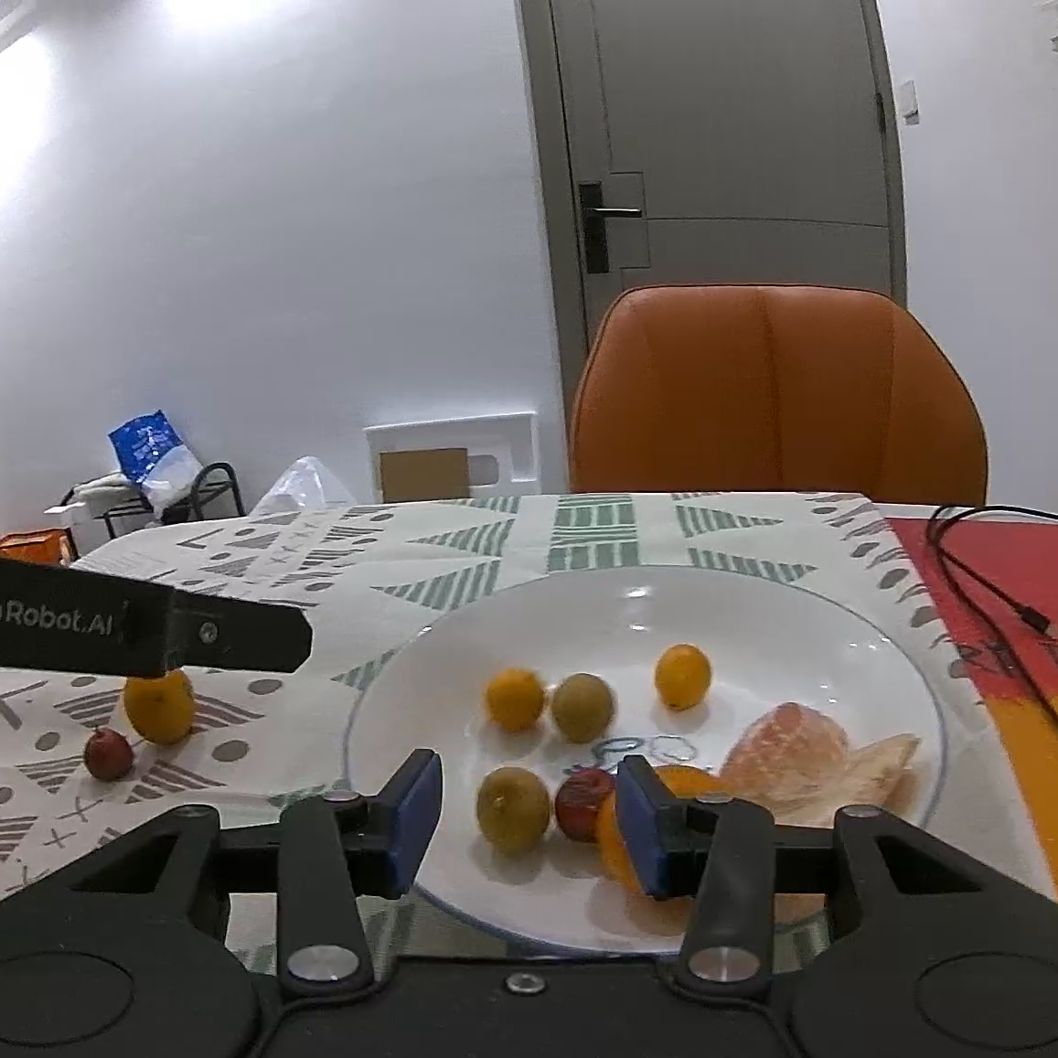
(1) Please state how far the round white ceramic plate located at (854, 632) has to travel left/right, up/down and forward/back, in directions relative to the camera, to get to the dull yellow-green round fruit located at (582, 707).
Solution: 112 mm to the left, 28 mm down, 1 mm forward
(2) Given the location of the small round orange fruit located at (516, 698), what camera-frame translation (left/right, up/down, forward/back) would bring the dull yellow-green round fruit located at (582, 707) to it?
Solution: 25 mm to the left, 3 mm up, 1 mm forward
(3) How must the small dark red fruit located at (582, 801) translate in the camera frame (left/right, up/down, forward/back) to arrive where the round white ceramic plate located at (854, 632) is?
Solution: 116 mm to the right, 51 mm up, 45 mm forward
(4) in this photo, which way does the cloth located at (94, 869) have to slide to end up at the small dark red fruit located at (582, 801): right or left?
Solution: right
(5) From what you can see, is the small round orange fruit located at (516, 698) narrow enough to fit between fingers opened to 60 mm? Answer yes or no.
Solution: yes
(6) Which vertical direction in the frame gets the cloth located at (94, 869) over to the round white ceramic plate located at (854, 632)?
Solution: up
